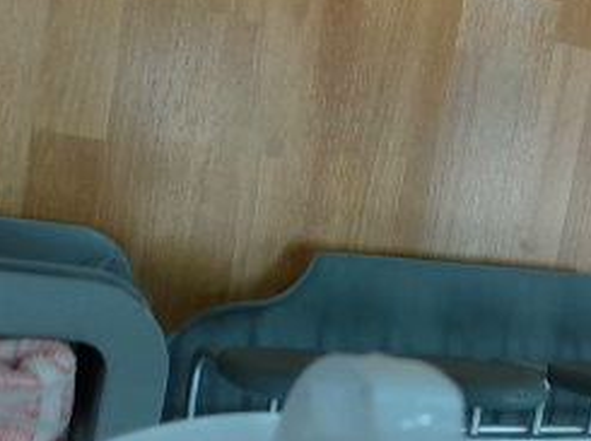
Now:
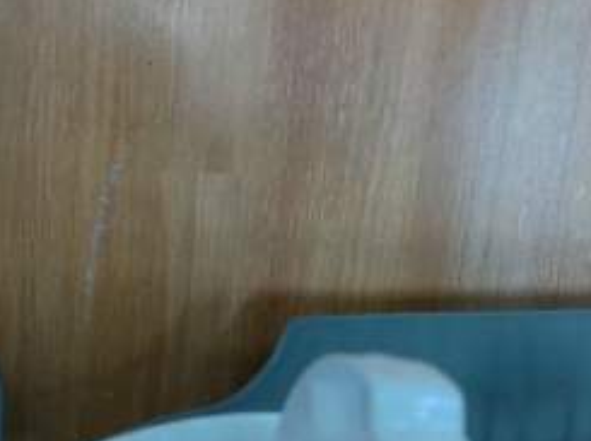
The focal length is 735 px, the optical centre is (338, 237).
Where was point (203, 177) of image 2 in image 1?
[265, 159]
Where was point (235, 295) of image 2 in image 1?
[279, 241]
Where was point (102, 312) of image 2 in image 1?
[195, 243]
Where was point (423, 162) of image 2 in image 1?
[409, 161]
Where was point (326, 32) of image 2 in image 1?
[349, 71]
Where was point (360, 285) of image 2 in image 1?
[363, 242]
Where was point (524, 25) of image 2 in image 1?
[479, 74]
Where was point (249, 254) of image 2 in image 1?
[291, 213]
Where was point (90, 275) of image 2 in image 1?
[189, 218]
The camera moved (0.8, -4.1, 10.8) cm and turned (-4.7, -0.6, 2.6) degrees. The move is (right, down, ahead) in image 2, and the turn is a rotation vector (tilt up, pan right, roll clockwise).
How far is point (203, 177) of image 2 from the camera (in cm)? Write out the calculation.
Same point in image 1: (265, 159)
Lens distortion: small
Corrected for the turn = (265, 159) rotated by (4.7, 0.6, -2.6) degrees = (267, 101)
Disparity in y = 101 - 177 = -76 px
Pixels from centre = 101 - 237 = -136 px
Depth = (focal length * move down - pixels from centre * move ahead) / disparity = (735 * (-4.1) - (-136) * 10.8) / (-76) = (-3013.5 - (-1468.8)) / (-76) = -1544.7 / (-76) = 20.3 cm
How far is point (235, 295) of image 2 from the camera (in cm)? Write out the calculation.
Same point in image 1: (279, 241)
Lens distortion: small
Corrected for the turn = (279, 241) rotated by (4.7, 0.6, -2.6) degrees = (285, 183)
Disparity in y = 183 - 295 = -112 px
Pixels from centre = 183 - 237 = -54 px
Depth = (focal length * move down - pixels from centre * move ahead) / disparity = (735 * (-4.1) - (-54) * 10.8) / (-112) = (-3013.5 - (-583.2)) / (-112) = -2430.3 / (-112) = 21.7 cm
